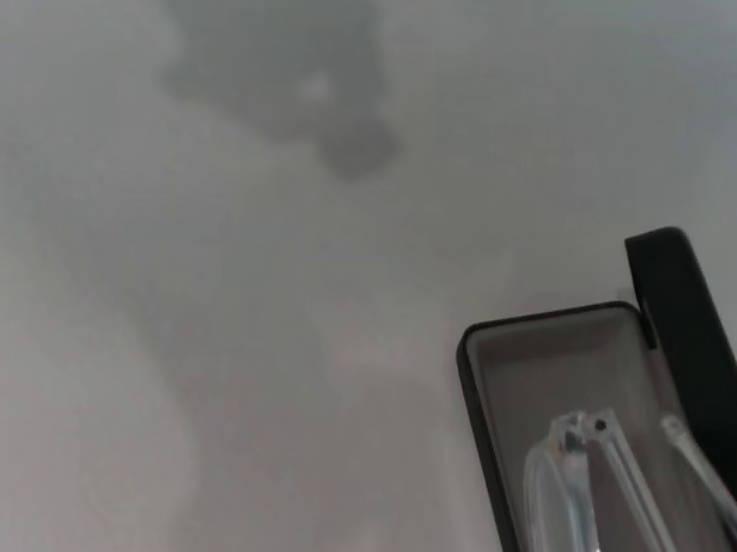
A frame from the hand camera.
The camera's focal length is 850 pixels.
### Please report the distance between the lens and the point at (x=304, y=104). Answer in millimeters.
356

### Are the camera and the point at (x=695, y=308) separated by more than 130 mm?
yep

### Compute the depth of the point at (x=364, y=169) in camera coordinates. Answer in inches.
13.6

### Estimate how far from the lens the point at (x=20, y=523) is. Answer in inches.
11.0

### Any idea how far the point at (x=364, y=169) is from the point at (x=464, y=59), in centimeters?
7.2

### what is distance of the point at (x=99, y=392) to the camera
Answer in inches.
11.8

